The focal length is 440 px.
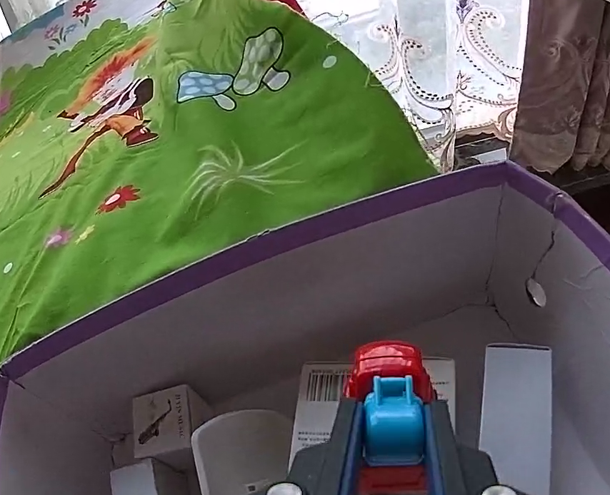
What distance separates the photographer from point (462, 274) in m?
0.25

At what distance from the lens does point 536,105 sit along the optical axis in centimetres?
78.2

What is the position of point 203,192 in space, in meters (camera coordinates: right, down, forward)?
(-0.055, -0.030, 0.232)

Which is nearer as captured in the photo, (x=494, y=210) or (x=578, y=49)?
(x=494, y=210)

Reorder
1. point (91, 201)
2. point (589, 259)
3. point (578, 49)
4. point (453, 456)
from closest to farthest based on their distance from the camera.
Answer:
point (453, 456)
point (589, 259)
point (91, 201)
point (578, 49)

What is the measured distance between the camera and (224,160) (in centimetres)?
24.4

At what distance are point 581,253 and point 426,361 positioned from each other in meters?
0.10

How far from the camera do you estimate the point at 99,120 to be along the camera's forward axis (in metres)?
0.41

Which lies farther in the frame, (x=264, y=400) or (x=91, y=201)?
(x=91, y=201)

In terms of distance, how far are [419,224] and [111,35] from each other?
543mm

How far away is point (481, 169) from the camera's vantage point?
0.636 feet

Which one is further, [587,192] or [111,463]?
[587,192]

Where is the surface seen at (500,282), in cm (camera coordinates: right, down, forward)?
(11.8, 2.0, 24.7)

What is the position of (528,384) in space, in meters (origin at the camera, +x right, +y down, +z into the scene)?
(0.109, 0.067, 0.188)

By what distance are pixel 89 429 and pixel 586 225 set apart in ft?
1.01

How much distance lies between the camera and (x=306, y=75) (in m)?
0.27

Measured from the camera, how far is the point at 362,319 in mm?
252

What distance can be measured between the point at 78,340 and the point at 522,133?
3.001 feet

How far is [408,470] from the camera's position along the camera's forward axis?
118 millimetres

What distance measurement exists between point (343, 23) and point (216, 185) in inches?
22.82

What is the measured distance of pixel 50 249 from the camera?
264 millimetres

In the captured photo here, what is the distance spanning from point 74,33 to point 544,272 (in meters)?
0.69

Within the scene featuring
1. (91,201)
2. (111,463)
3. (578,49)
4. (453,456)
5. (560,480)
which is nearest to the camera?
(453,456)
